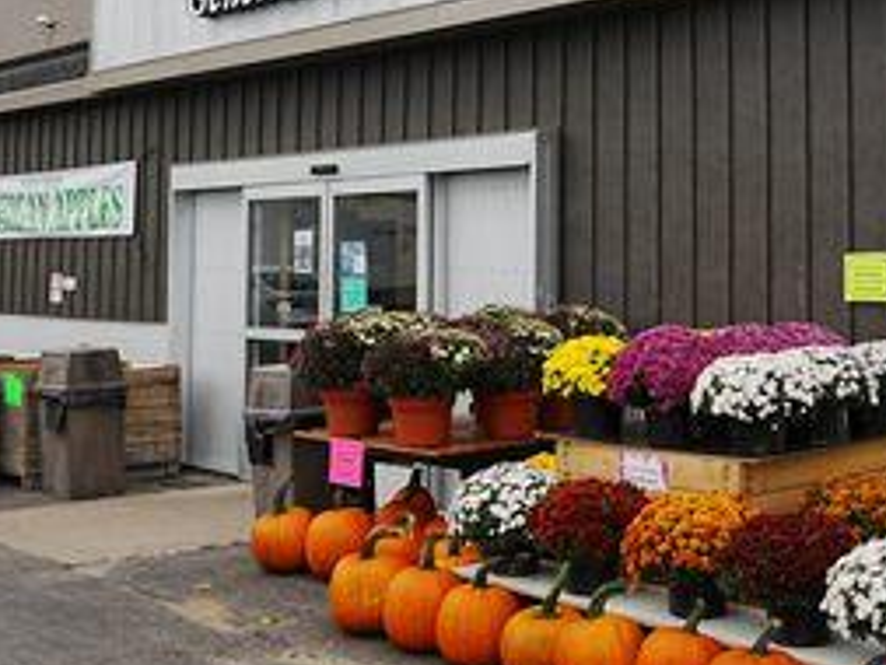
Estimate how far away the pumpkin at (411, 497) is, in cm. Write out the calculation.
Edges: (375, 512), (439, 512)
True size: about 32.5 cm
Size in pixels = 439 - 375 = 64 px
Focal length: about 1470 px
Depth = focal length * true size / size in pixels = 1470 * 32.5 / 64 = 746.5 cm
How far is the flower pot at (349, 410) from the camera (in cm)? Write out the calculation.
Edges: (322, 412), (378, 412)
True size: about 29.1 cm
Size in pixels = 378 - 322 = 56 px
Depth = focal length * true size / size in pixels = 1470 * 29.1 / 56 = 763.9 cm
